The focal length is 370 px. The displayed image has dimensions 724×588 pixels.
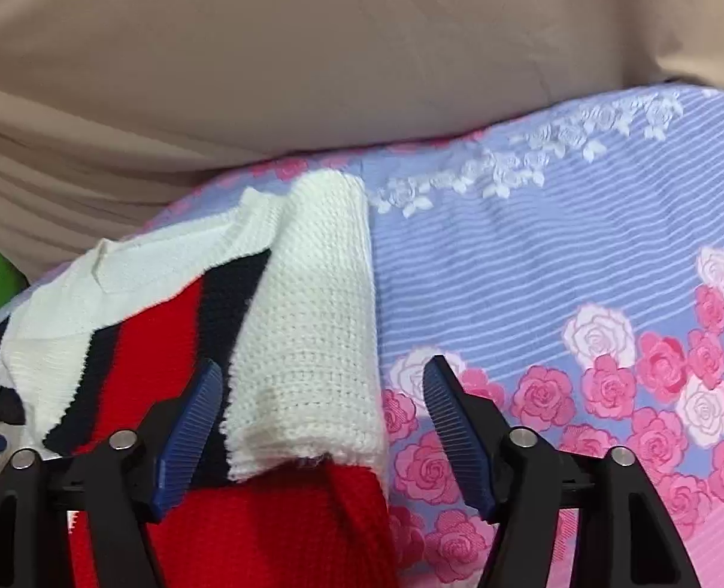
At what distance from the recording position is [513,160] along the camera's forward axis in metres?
0.261

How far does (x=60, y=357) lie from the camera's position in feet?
0.855

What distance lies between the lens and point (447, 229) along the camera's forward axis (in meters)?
0.242

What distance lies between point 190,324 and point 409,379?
0.147 m

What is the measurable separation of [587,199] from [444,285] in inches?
4.74

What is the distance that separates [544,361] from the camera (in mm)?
170

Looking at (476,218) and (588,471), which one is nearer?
(588,471)

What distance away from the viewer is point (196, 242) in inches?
12.41

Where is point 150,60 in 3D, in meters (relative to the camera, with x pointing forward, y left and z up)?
(0.233, 0.176, 0.199)

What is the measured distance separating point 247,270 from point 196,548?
178 millimetres

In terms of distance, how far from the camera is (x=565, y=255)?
0.199 m

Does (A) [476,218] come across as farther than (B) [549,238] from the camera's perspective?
Yes

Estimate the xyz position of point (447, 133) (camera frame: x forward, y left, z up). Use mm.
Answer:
(327, -84, 151)

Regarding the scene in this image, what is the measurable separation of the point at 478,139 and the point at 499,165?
0.067 metres

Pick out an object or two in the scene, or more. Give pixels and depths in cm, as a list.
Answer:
- bed [590,241]: 19.8 cm

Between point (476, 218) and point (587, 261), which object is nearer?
point (587, 261)

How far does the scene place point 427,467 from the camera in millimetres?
158

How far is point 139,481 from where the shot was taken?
0.207ft
